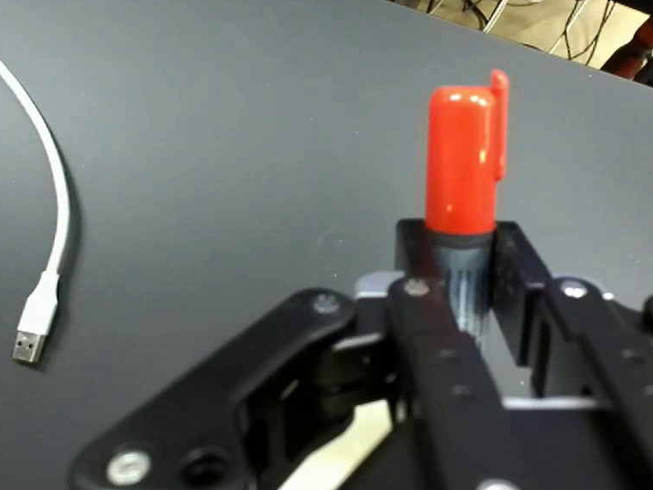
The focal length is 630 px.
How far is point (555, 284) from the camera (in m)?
0.13
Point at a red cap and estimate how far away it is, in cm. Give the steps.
Location: (466, 160)
Edges: (462, 235), (469, 87)
Size in the image = sqrt((469 - 462)^2 + (235 - 87)^2) = 148 px
True size ≈ 3.7 cm
Distance = focal length * true size / size in the image = 630 * 3.7 / 148 = 15.8 cm
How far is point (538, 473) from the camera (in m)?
0.08
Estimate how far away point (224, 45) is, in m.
0.35
